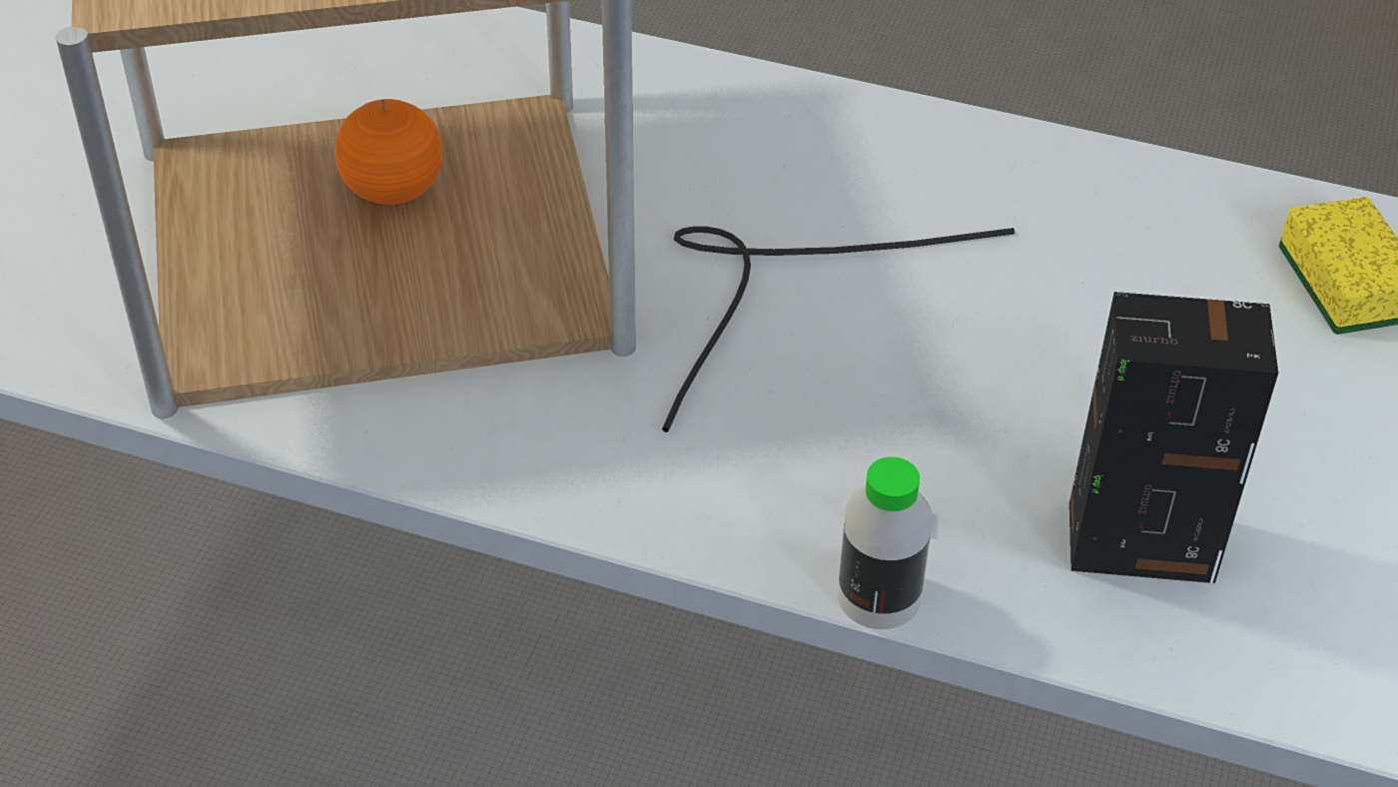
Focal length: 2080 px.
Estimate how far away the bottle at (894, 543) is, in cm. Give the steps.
True size ≈ 4.8 cm
Endpoints: (843, 538), (927, 547)
Apparent size = √((927 - 843)² + (547 - 538)²) = 84 px
Depth = focal length · true size / apparent size = 2080 · 4.8 / 84 = 118.9 cm
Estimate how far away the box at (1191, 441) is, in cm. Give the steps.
True size ≈ 9.6 cm
Endpoints: (1086, 419), (1253, 455)
Apparent size = √((1253 - 1086)² + (455 - 419)²) = 171 px
Depth = focal length · true size / apparent size = 2080 · 9.6 / 171 = 116.8 cm
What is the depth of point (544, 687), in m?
2.170
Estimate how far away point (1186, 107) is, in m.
2.865
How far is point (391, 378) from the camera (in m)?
1.369
